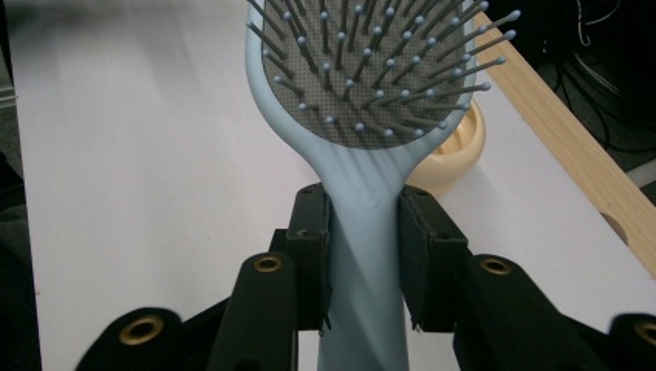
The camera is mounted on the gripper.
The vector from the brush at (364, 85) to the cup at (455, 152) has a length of 17 cm.
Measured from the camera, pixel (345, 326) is 8 cm away.
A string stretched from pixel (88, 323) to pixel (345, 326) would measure 26 cm.
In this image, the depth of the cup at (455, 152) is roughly 24 cm.
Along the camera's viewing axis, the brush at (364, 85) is 8 cm out.
